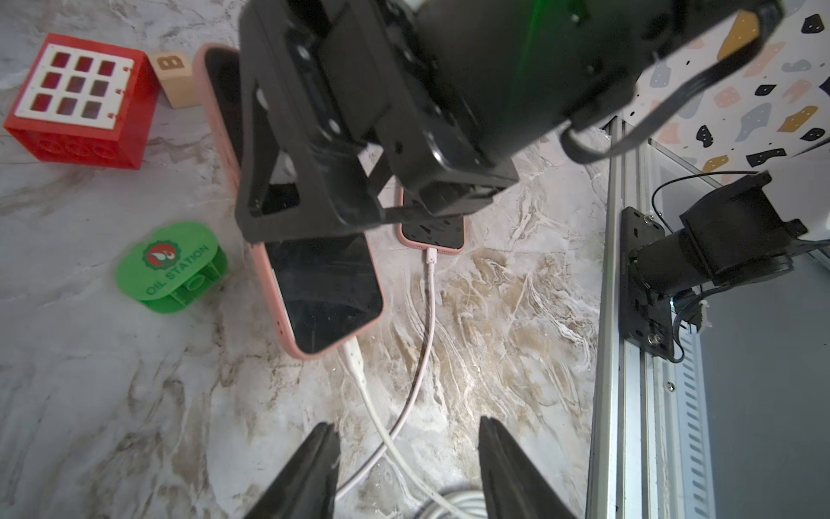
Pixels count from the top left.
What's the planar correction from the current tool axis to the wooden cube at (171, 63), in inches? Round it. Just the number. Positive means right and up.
-8, 5
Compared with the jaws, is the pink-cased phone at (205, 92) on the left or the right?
left
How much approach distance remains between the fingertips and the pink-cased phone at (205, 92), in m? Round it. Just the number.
0.09
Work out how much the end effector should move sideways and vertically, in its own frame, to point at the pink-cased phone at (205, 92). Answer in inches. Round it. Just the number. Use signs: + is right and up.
-4, 4
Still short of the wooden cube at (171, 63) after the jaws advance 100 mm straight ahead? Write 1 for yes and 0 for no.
1
